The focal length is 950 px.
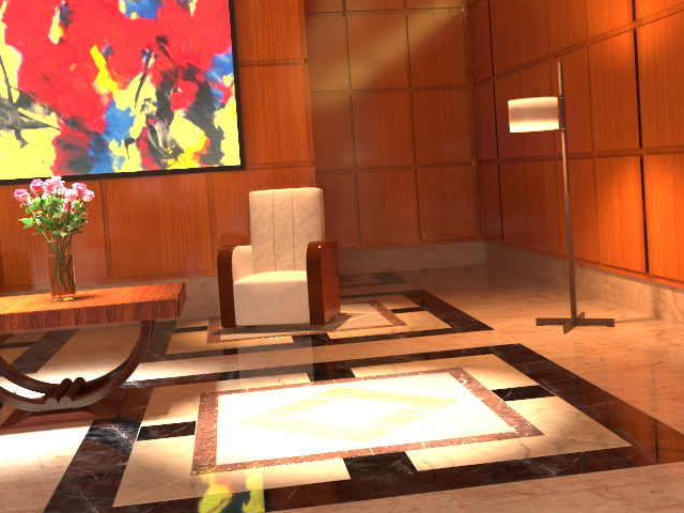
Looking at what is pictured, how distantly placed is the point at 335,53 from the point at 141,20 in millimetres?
2836

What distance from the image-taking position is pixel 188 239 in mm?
7378

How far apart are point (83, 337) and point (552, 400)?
391cm

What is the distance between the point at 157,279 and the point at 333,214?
2735mm

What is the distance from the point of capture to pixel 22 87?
708cm

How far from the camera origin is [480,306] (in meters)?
7.04

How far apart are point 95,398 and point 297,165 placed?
3367mm

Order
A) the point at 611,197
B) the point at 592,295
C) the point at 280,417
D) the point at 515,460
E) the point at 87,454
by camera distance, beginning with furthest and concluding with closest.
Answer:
the point at 592,295, the point at 611,197, the point at 280,417, the point at 87,454, the point at 515,460

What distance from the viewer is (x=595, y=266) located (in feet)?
22.6

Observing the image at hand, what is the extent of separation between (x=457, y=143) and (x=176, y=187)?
3.55 m

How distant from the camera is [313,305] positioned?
6.46m

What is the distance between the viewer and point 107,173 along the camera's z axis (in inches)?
283

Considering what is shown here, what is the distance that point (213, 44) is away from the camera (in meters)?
7.22

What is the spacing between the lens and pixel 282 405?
4447mm

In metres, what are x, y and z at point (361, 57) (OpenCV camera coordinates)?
(0.20, -2.04, 9.60)

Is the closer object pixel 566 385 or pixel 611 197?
pixel 566 385

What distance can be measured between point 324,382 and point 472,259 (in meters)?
5.33

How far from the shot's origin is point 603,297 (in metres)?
6.87

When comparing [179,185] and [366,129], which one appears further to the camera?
[366,129]

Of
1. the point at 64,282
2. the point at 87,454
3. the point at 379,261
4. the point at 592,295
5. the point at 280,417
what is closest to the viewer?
the point at 87,454

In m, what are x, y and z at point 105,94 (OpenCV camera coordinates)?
(-1.78, -1.22, 7.16)

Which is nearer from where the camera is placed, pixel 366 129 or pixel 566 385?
pixel 566 385

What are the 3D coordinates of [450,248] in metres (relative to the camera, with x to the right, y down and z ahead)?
(1.14, -0.08, 9.93)
